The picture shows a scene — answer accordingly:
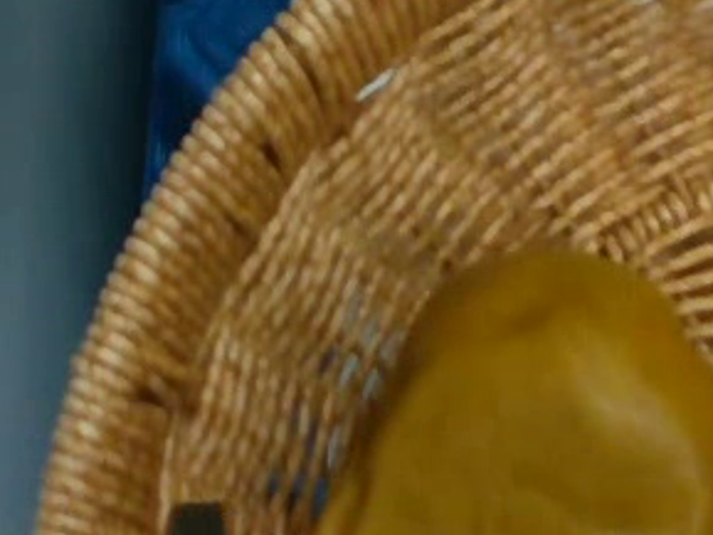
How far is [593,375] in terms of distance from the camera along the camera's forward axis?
21.7cm

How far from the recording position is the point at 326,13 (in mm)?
217

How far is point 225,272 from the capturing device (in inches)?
8.96

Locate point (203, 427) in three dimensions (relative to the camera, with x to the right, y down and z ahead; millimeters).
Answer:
(-24, 25, 232)

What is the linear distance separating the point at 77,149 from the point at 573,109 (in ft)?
1.194

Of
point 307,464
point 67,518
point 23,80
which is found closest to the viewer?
point 67,518

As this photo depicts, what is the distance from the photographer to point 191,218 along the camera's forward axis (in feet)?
0.712

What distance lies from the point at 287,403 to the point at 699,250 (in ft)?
0.256

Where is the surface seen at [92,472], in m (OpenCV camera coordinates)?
(-0.038, 0.029, 0.211)

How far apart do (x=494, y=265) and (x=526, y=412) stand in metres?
0.029

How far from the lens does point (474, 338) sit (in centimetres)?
22.3

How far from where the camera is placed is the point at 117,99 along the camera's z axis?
0.629 m

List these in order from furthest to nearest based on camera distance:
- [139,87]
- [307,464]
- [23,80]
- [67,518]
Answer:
1. [139,87]
2. [23,80]
3. [307,464]
4. [67,518]

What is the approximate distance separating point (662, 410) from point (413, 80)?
0.065 metres

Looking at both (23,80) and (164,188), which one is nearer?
(164,188)

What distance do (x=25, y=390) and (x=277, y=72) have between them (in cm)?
32.8

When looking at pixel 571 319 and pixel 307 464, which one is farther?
pixel 307 464

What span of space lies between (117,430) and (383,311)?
60 millimetres

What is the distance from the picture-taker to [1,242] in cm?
51.8

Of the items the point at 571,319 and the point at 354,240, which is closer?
the point at 571,319

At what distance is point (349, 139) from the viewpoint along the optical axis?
23.6 centimetres

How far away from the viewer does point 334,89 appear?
22.5 cm

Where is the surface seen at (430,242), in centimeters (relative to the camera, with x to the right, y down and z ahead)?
(1.3, -0.4, 25.7)
